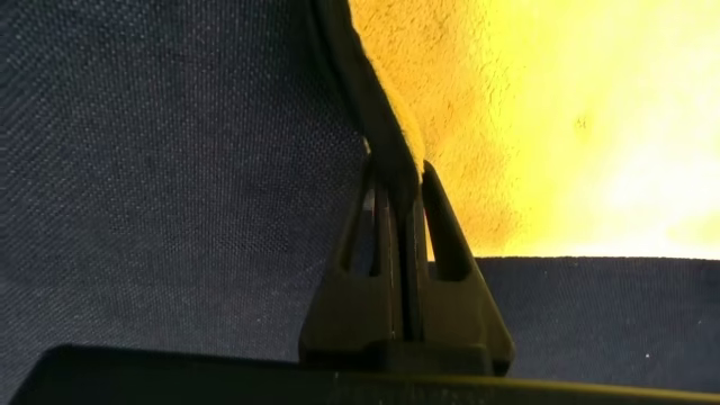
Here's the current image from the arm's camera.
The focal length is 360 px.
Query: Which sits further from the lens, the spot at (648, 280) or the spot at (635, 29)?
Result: The spot at (648, 280)
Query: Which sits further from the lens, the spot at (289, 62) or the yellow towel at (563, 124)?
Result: The yellow towel at (563, 124)
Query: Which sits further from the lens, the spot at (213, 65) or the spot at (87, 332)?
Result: The spot at (87, 332)
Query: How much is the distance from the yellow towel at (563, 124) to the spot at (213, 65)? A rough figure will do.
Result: Approximately 125mm
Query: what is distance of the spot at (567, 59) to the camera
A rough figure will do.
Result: Approximately 123mm
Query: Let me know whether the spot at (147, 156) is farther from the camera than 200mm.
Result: No
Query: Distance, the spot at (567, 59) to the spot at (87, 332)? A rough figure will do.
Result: Approximately 215mm
